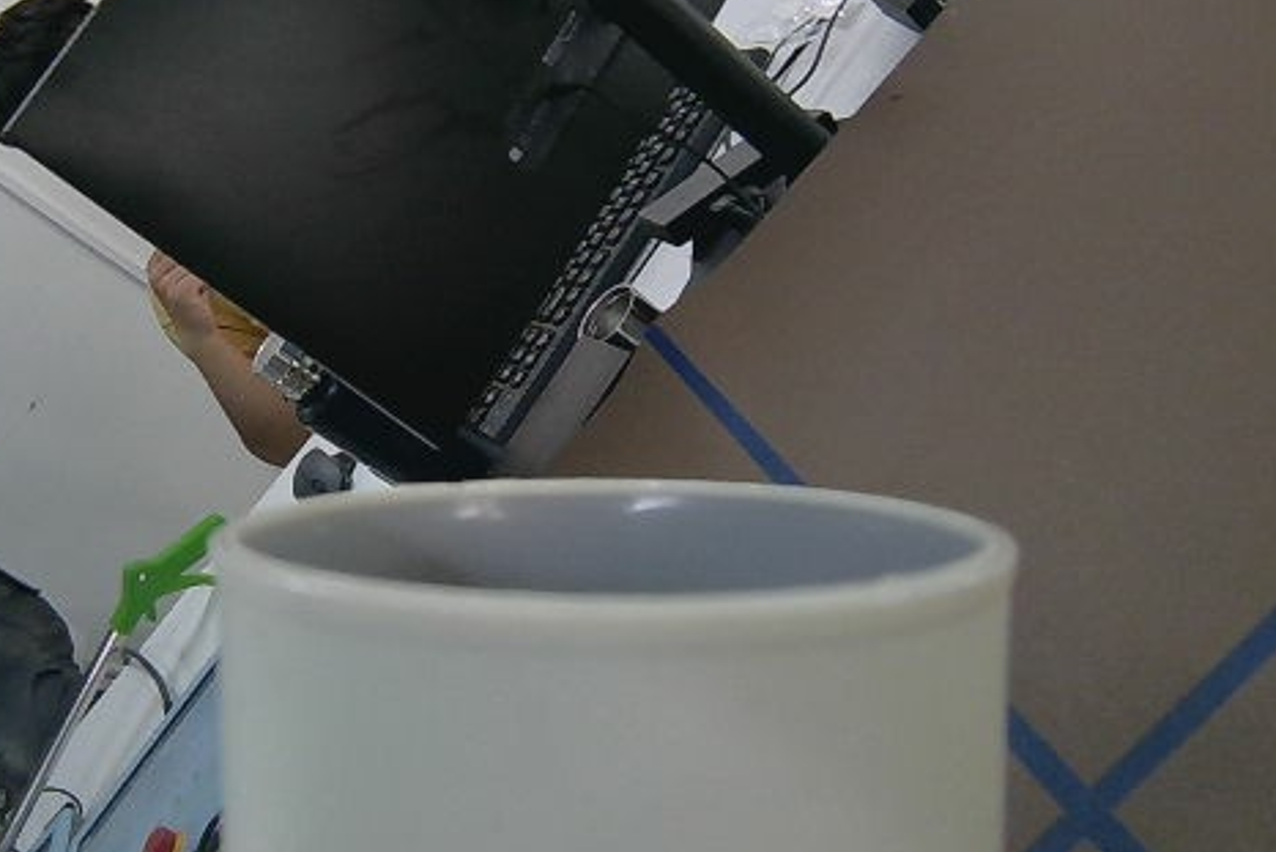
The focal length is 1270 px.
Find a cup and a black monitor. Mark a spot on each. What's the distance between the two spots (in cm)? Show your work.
Cup: at (606, 765), depth ≈ 9.9 cm
Black monitor: at (343, 91), depth ≈ 73.8 cm
Offset across the image ≈ 22.4 cm
Depth offset = 73.8 − 9.9 = 63.9 cm
Distance = √(offset across the image² + depth offset²) = √(22.4² + 63.9²) = 67.7 cm
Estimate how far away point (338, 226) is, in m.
0.743
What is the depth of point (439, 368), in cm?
78.5
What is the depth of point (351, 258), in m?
0.749
